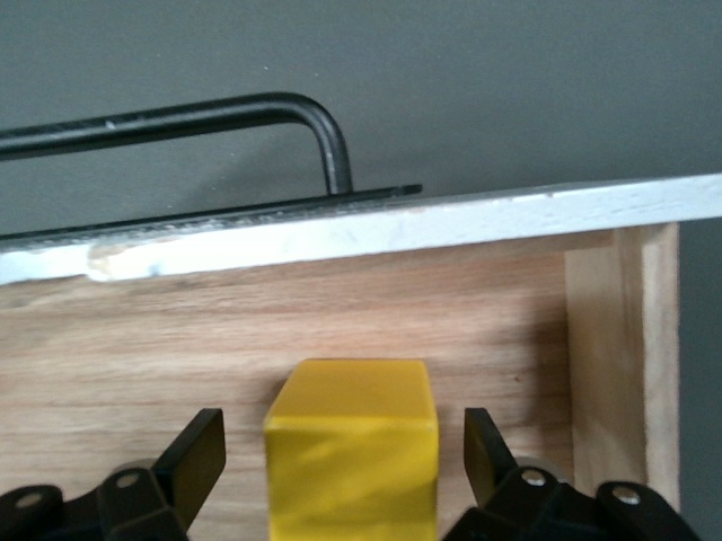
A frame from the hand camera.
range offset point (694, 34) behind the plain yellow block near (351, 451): 12.1 cm.
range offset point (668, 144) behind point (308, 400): 12.3 cm.
